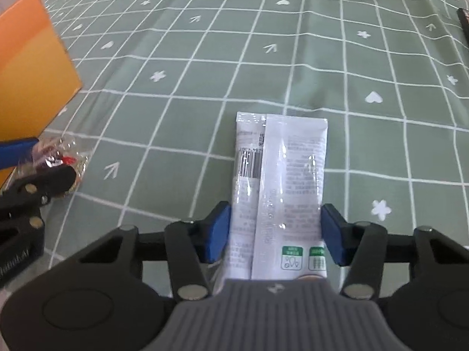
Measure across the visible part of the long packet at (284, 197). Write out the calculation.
Actual span ~ 3.3 cm
Edge pixels: (259, 197), (321, 197)
Span in pixels = 321 - 259 = 62 px
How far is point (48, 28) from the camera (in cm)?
16.6
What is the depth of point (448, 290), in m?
0.051
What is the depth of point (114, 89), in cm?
22.8
